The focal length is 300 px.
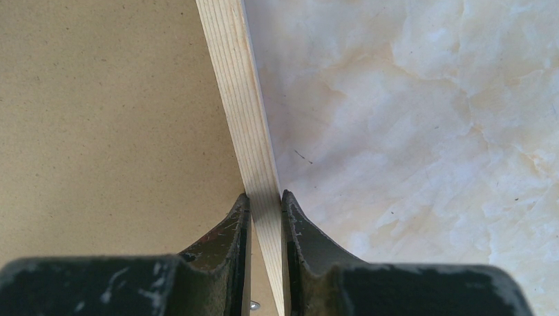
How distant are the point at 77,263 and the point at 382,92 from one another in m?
0.14

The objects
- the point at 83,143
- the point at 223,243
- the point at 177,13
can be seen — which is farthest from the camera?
the point at 83,143

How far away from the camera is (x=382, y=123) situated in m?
0.15

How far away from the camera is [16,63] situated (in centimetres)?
11.7

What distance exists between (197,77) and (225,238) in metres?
0.07

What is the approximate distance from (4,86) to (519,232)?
284 mm

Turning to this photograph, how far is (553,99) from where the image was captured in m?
0.15

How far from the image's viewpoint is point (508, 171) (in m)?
0.17

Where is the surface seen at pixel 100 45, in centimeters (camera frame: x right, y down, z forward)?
(-7.0, -4.4, 11.6)

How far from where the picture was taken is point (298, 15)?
4.82 inches

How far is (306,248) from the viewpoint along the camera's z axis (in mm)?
81

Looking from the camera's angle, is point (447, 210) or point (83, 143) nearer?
point (83, 143)

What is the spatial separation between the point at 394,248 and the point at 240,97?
0.445ft

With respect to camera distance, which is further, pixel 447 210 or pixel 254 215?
pixel 447 210

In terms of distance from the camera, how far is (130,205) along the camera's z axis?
15.4cm

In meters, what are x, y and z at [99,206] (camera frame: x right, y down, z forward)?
(-0.094, 0.025, 0.153)

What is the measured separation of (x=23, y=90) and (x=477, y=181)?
0.23 meters

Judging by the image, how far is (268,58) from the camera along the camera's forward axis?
0.423 ft

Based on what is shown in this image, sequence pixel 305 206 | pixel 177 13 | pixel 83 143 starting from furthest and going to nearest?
pixel 305 206 > pixel 83 143 > pixel 177 13

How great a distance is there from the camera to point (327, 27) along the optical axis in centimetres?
12.5

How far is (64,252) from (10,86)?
3.77 inches

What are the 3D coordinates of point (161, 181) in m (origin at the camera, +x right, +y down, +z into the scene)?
(-0.059, 0.012, 0.148)

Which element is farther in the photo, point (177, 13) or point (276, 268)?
point (276, 268)
